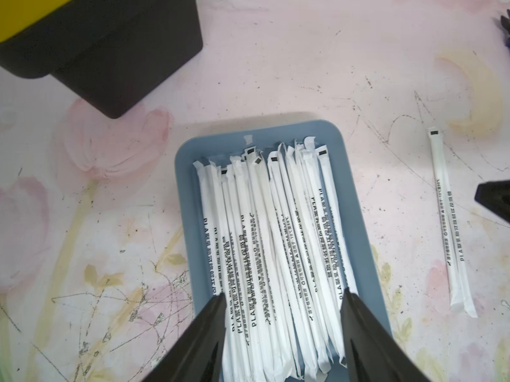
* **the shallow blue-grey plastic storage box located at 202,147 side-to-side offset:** 9 centimetres to the left
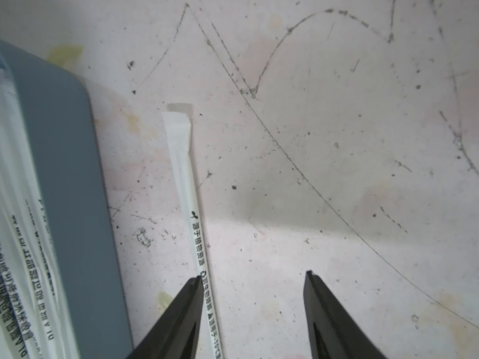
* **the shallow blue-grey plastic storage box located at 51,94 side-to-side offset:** 10 centimetres to the left
